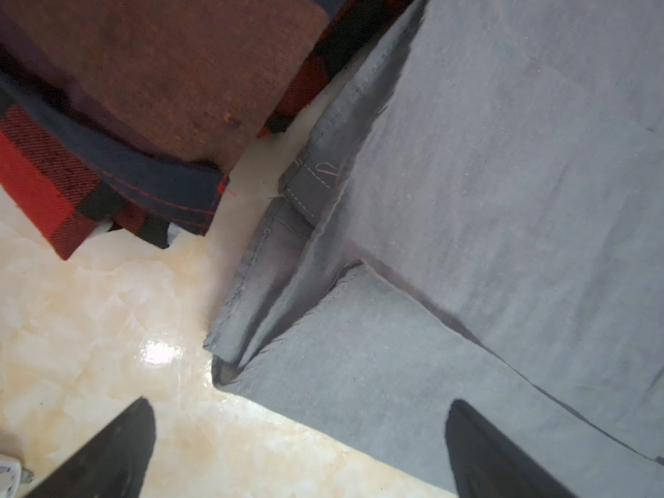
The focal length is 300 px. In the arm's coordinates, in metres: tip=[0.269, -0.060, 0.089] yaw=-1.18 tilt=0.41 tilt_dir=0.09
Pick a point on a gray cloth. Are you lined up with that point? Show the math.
Gray cloth: at (535, 194)
Going straight down, the gripper lands at: (277, 337)
Gap right in the picture ≈ 0.157 m
Gap up in the picture ≈ 0.072 m
Picture right, in the arm's axes = (cos(yaw), sin(yaw)) = (cos(-1.18), sin(-1.18)) = (0.381, -0.925)
Picture up, in the arm's axes = (-sin(yaw), cos(yaw)) = (0.925, 0.381)
Move = gap right · picture right + gap up · picture up = 0.157 · (0.381, -0.925) + 0.072 · (0.925, 0.381) = (0.126, -0.118) m
Target = tip + move = (0.269, -0.060) + (0.126, -0.118) = (0.395, -0.178) m
Distance to move = √(0.126² + (-0.118)²) = 0.173 m
Lined up (within 0.02 m)? 0.173 ≥ 0.02, so no
